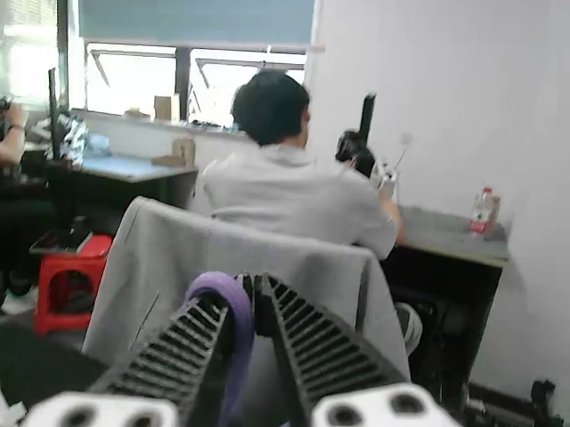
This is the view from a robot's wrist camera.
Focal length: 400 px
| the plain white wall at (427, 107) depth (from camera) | 1.694 m |
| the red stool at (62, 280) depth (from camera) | 1.544 m |
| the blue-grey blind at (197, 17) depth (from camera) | 2.010 m |
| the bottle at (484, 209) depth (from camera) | 1.523 m |
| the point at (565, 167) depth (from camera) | 1.394 m |
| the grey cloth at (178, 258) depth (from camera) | 0.713 m |
